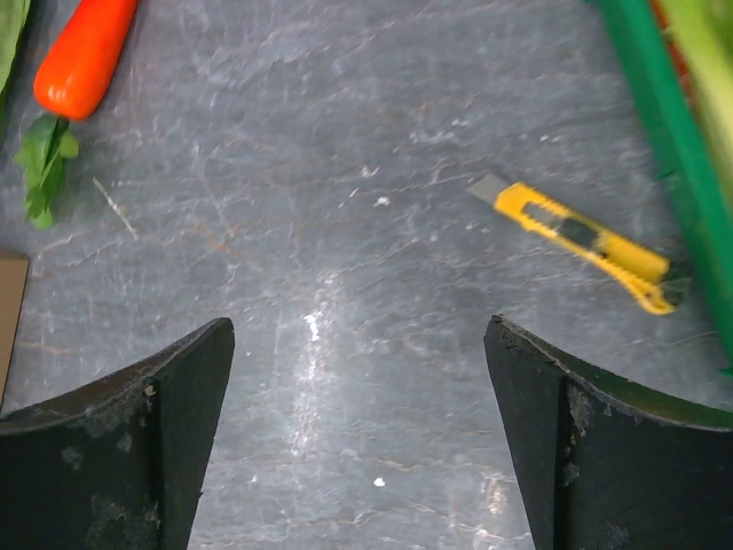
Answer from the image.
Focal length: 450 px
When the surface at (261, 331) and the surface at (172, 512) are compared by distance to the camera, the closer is the surface at (172, 512).
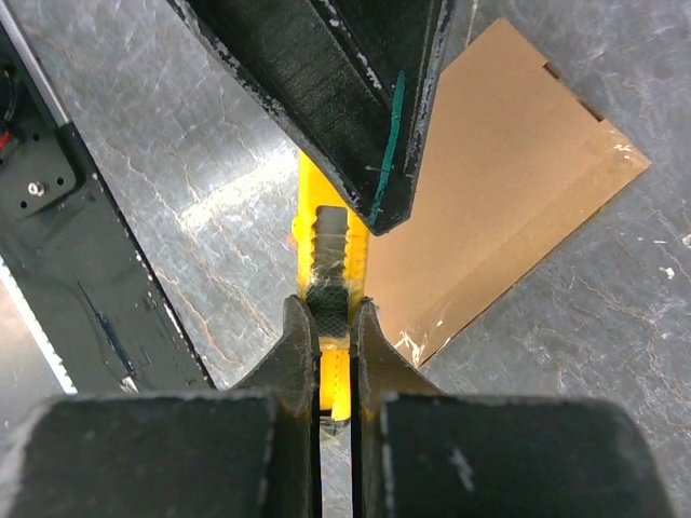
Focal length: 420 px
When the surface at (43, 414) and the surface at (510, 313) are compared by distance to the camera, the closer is the surface at (43, 414).
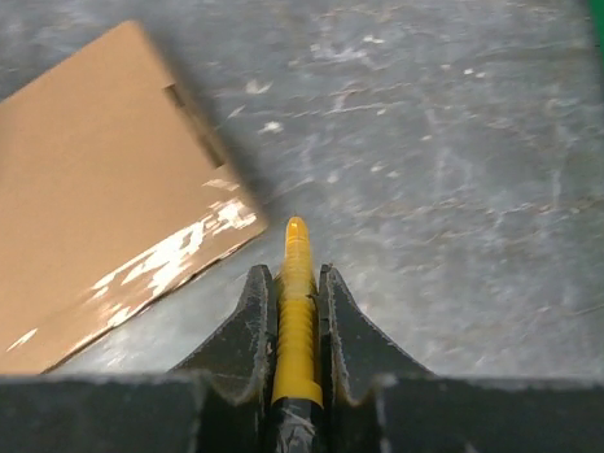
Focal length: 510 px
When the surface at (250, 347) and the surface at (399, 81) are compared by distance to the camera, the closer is the surface at (250, 347).
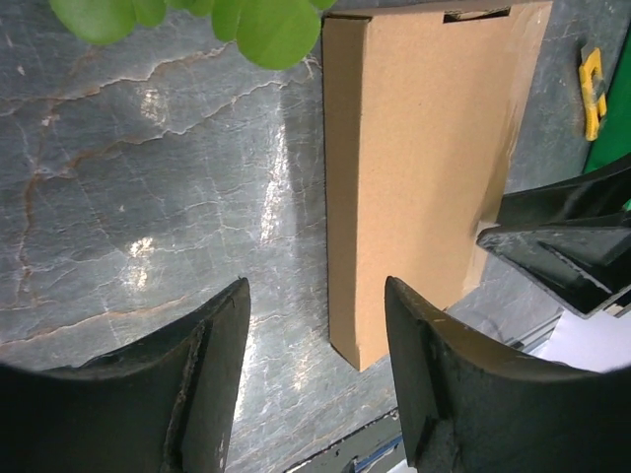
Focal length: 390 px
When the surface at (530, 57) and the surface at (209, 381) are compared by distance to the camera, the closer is the surface at (209, 381).
